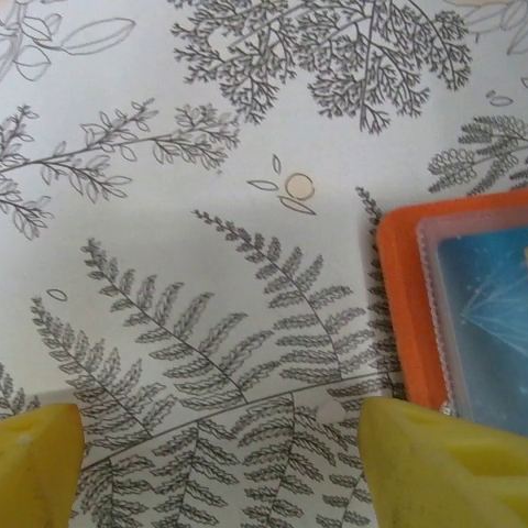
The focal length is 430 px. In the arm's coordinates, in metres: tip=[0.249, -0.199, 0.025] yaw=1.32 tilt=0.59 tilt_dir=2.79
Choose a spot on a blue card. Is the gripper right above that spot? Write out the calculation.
Blue card: pixel (501, 275)
Spot straight below the gripper: (217, 410)
Gap right in the image ~ 0.066 m
Gap up in the image ~ 0.031 m
Image right, in the arm's axes = (cos(yaw), sin(yaw)) = (cos(1.32), sin(1.32)) = (0.248, 0.969)
Image up, in the arm's axes = (-sin(yaw), cos(yaw)) = (-0.969, 0.248)
Move = gap right * image right + gap up * image up = 0.066 * (0.248, 0.969) + 0.031 * (-0.969, 0.248) = (-0.014, 0.072) m
New position = tip + move = (0.249, -0.199) + (-0.014, 0.072) = (0.235, -0.127) m
Distance to move = sqrt((-0.014)**2 + 0.072**2) = 0.073 m
Lined up (within 0.02 m)? 0.073 >= 0.02, so no
